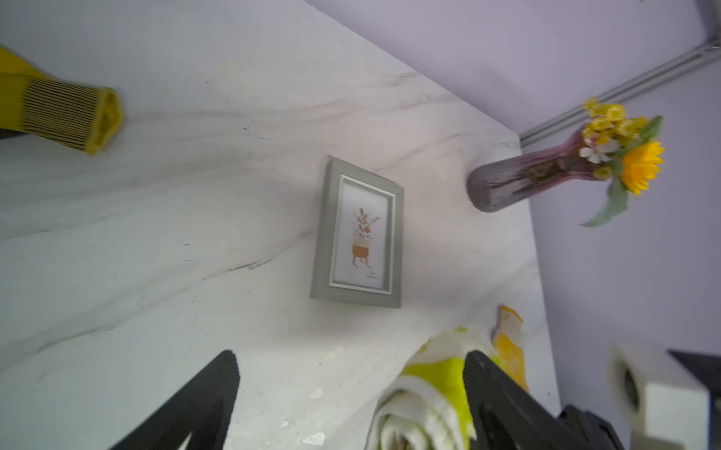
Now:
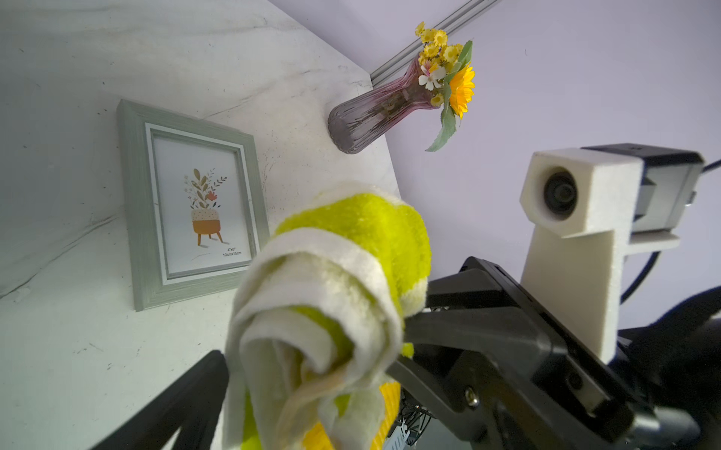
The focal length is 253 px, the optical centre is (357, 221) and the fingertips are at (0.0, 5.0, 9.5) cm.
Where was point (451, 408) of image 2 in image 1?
out of view
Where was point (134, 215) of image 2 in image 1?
[322, 234]
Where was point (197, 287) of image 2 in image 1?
[346, 294]
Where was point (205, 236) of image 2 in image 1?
[358, 258]
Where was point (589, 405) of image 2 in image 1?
out of view
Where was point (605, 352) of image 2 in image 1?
out of view
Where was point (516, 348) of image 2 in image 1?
out of view
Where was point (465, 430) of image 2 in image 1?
out of view
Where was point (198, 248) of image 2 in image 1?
[352, 266]
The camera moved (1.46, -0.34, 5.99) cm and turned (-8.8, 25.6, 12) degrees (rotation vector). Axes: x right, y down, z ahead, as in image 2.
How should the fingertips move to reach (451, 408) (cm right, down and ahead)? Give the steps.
In image 1: out of view, so can't triangulate
Depth by eye ~ 12.6 cm
Right of the camera ~ 4.7 cm
Down from the camera ~ 8.8 cm
Offset = (right, down, depth) - fingertips = (4.7, 8.8, 12.6) - (0.0, 5.0, 9.5) = (4.7, 3.8, 3.1) cm
Between the fingers? no
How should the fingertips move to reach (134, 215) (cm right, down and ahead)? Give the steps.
In image 1: (322, 234)
Lens distortion: small
Without the rotation = (322, 234) rotated by (8.8, -25.6, -12) degrees = (190, 215)
Parallax in x = 190 - 134 = 56 px
Pixels from centre = 190 - 357 = -167 px
Depth = (focal length * move right - pixels from centre * move ahead) / parallax = (253 * 1.46 - (-167) * 5.99) / 56 = (369.38 - (-1000.33)) / 56 = 1369.71 / 56 = 24.5 cm
Right of the camera = (x - centre x) * depth / focal length = (134 - 357) * 24.5 / 253 = -21.6 cm
Down from the camera = (y - centre y) * depth / focal length = (215 - 221) * 24.5 / 253 = -0.6 cm
Offset = (right, down, depth) - fingertips = (-21.6, -0.6, 24.5) - (0.0, 5.0, 9.5) = (-21.6, -5.6, 15.0) cm
Between the fingers? no
